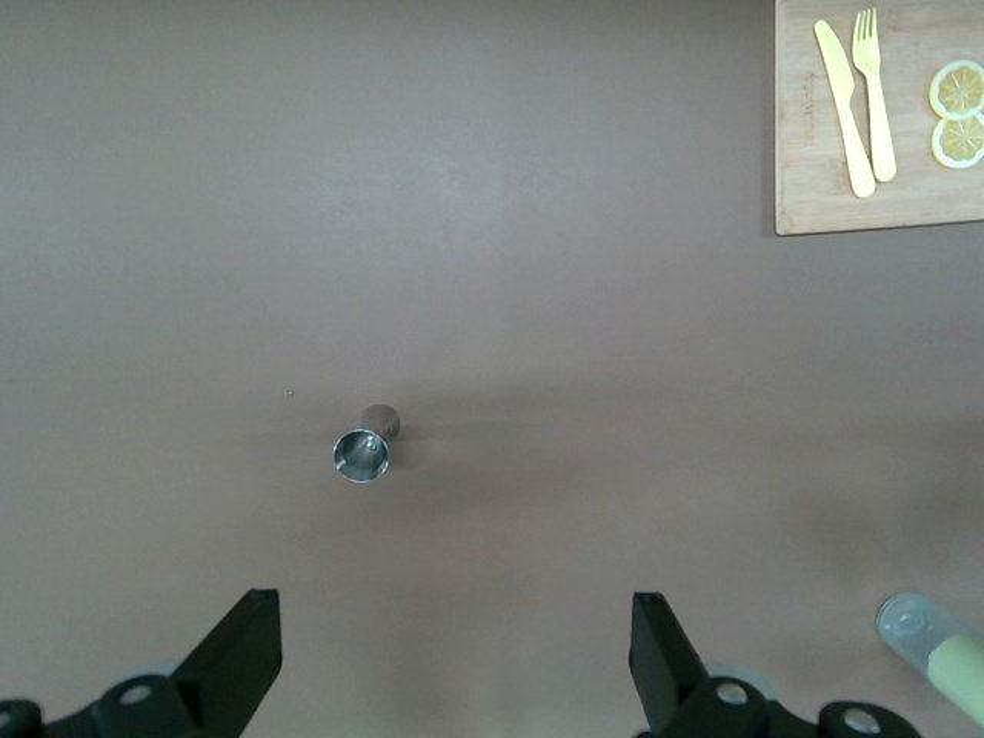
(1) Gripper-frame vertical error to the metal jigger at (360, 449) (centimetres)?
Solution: 4.4 down
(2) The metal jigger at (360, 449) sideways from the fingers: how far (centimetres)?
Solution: 12.1 to the left
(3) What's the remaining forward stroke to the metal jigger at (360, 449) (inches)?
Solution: 15.9
